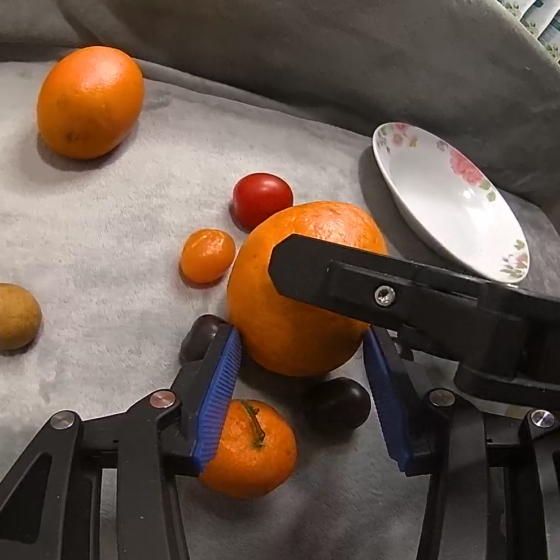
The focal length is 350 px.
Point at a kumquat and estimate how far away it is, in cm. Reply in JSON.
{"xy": [208, 255], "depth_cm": 15.0}
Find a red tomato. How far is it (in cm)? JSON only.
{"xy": [262, 198], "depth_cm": 17.8}
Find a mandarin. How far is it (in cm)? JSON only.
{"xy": [252, 455], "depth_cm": 9.3}
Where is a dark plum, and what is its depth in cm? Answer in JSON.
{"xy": [338, 402], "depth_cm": 12.8}
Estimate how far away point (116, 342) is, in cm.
12.2
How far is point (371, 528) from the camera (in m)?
0.109
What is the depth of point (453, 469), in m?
0.052
